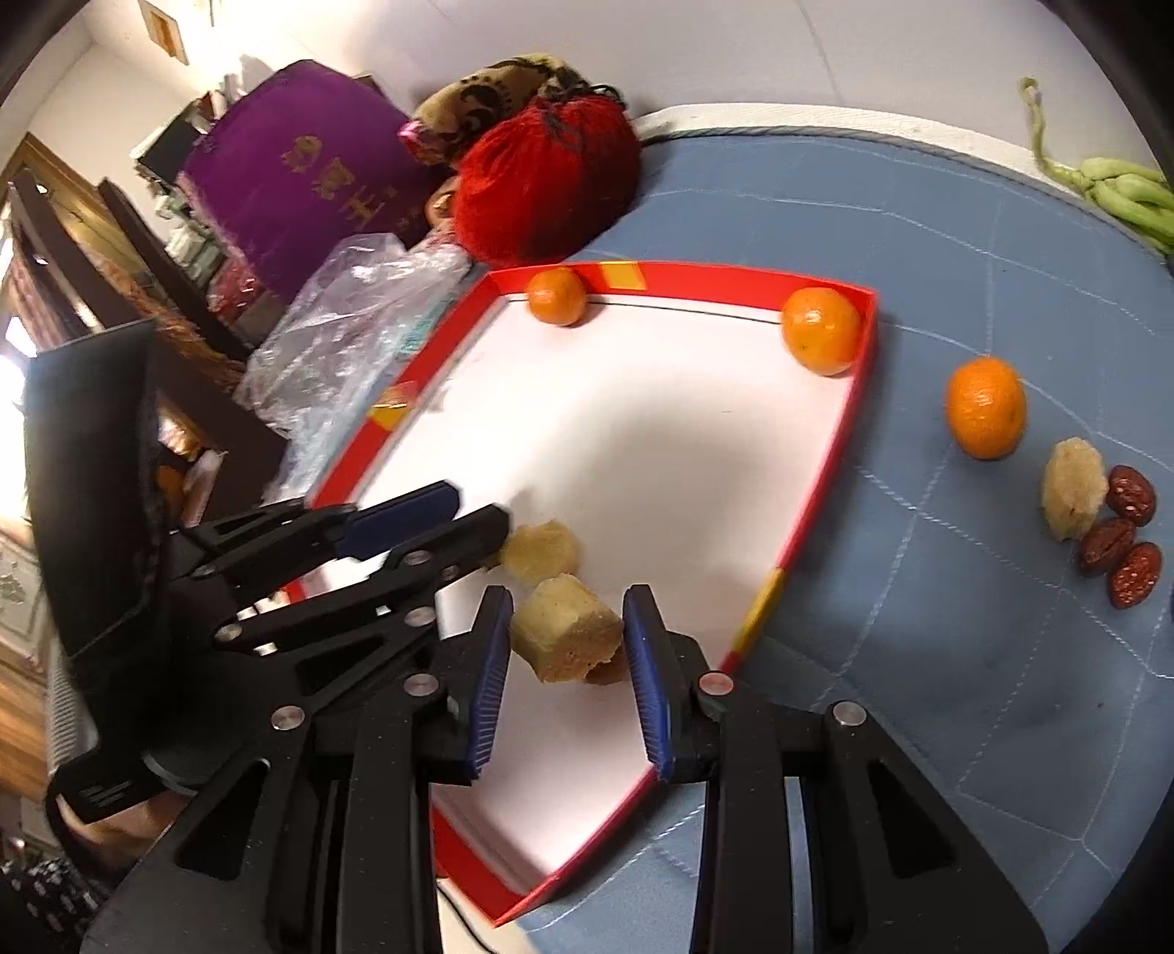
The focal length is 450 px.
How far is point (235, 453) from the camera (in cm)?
38.0
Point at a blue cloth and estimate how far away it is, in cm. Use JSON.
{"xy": [931, 601], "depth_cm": 10.4}
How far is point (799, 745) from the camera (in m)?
0.06
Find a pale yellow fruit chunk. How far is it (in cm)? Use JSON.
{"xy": [544, 551], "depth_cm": 16.5}
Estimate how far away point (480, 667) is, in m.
0.08
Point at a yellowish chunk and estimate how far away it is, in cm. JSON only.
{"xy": [564, 630], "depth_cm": 10.4}
